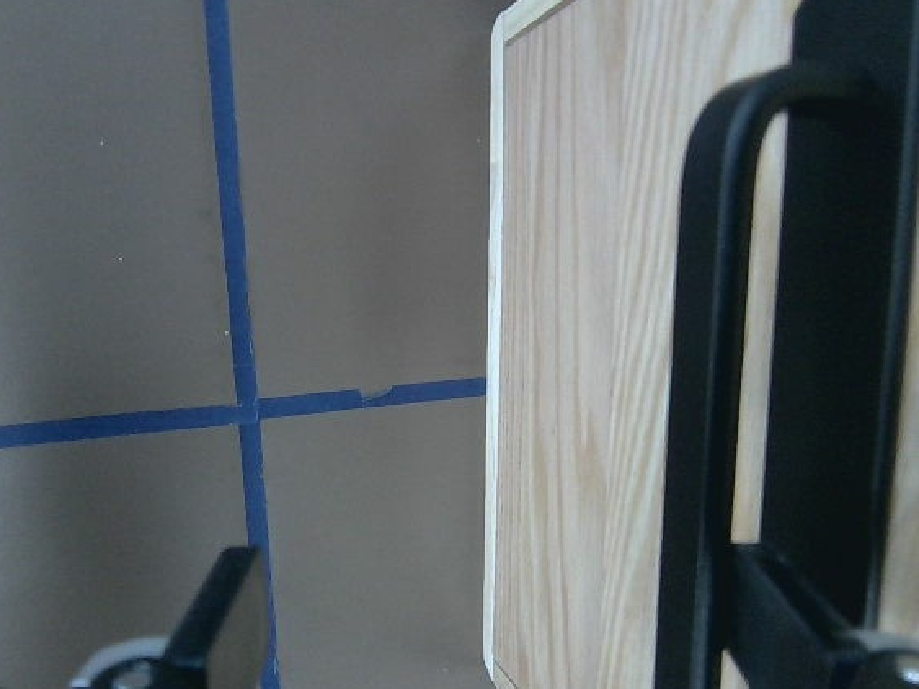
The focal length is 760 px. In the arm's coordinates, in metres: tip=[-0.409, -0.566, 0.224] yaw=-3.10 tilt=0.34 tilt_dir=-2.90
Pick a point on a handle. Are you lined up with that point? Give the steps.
Handle: at (701, 400)
Spot straight below the gripper: (322, 404)
Gap right in the picture ~ 0.030 m
Gap up in the picture ~ 0.037 m
Picture right, in the arm's axes = (cos(yaw), sin(yaw)) = (cos(-3.10), sin(-3.10)) = (-0.999, -0.042)
Picture up, in the arm's axes = (-sin(yaw), cos(yaw)) = (0.042, -0.999)
Move = gap right * picture right + gap up * picture up = 0.030 * (-0.999, -0.042) + 0.037 * (0.042, -0.999) = (-0.028, -0.038) m
Goal = tip + move = (-0.409, -0.566) + (-0.028, -0.038) = (-0.437, -0.604) m
Distance to move = sqrt((-0.028)**2 + (-0.038)**2) = 0.047 m
Lined up (within 0.02 m)? 0.047 >= 0.02, so no
